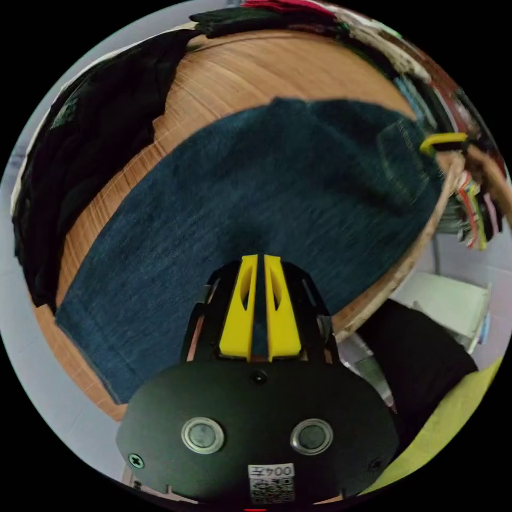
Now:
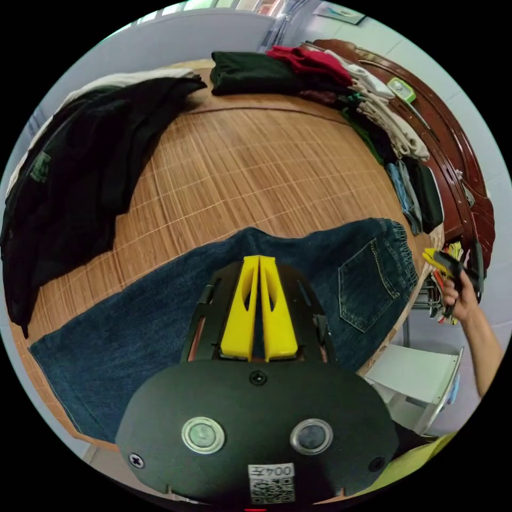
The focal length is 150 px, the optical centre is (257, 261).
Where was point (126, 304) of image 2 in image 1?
[173, 164]
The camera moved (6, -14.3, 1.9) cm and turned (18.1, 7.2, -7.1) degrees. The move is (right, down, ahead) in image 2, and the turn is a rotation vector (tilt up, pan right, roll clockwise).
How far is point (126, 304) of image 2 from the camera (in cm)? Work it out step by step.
In image 1: (173, 164)
Lens distortion: too large to triangulate
Depth: about 14.9 cm
